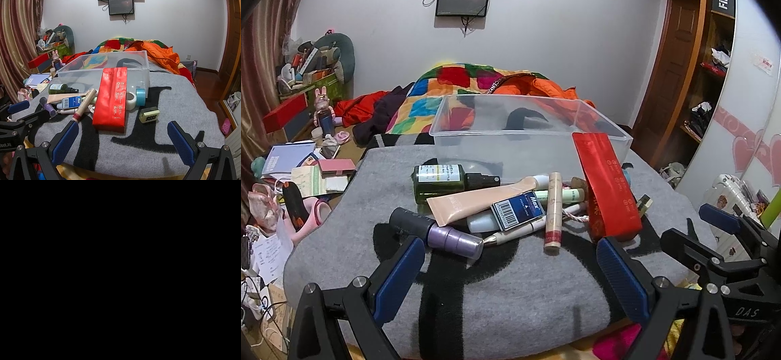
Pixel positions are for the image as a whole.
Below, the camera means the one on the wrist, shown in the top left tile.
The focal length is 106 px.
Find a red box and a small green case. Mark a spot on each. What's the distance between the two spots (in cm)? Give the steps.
Red box: pixel (113, 98), depth ≈ 18.8 cm
Small green case: pixel (149, 115), depth ≈ 18.2 cm
Difference across the image ≈ 7.0 cm
Depth difference = 18.8 - 18.2 = 0.6 cm
Total distance = √(difference across the image² + depth difference²) = √(7.0² + 0.6²) = 7.0 cm
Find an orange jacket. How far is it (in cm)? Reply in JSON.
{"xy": [160, 54], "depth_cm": 54.4}
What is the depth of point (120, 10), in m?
1.291
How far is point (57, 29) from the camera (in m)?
1.478
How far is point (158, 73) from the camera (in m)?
0.347
